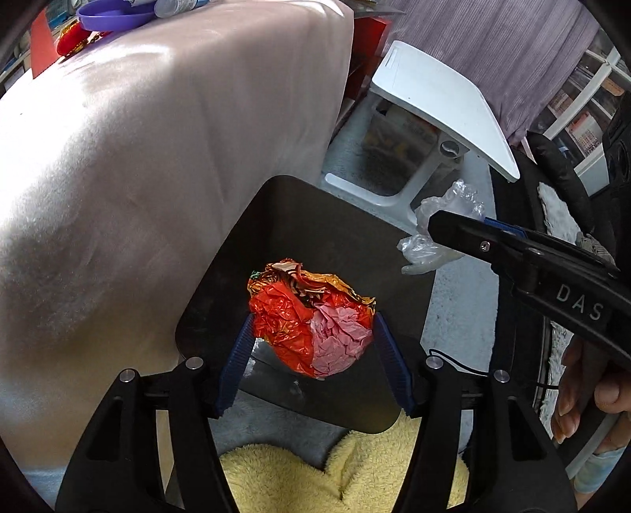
| distance from the open dark bin @ (316, 221) to the crumpled orange-red foil wrapper @ (312, 320) (cm) | 13.8 |
| far object the spot at pixel (428, 291) vs the crumpled orange-red foil wrapper @ (312, 320) | spot at pixel (428, 291) |
| nearer of the open dark bin @ (316, 221) and the spot at pixel (277, 99) | spot at pixel (277, 99) |
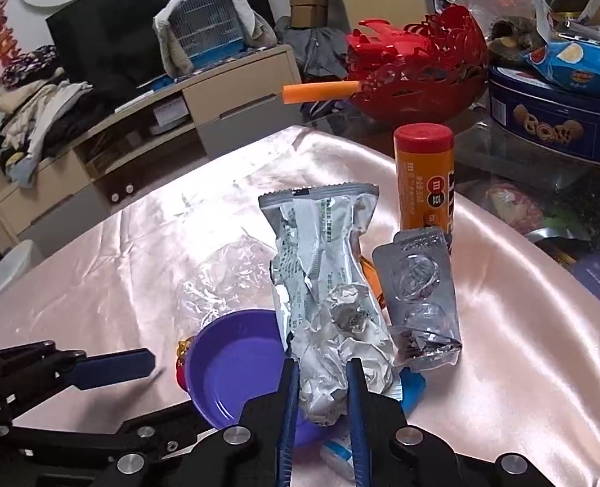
| distance from the crumpled wrapper @ (331, 310) to the purple dish @ (235, 361) (cm) | 5.9 |
| far object the crumpled wrapper @ (331, 310) vs the purple dish @ (235, 361) | purple dish |
| nearer of the spot at pixel (434, 189) and the spot at pixel (150, 155) | spot at pixel (434, 189) |
